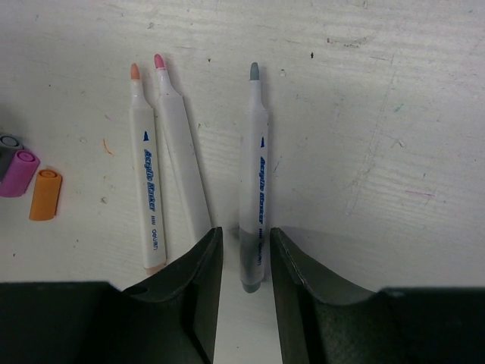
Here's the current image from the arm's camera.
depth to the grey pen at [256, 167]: 144 millimetres
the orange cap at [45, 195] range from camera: 172 millimetres
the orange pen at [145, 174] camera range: 151 millimetres
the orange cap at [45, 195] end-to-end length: 32 millimetres
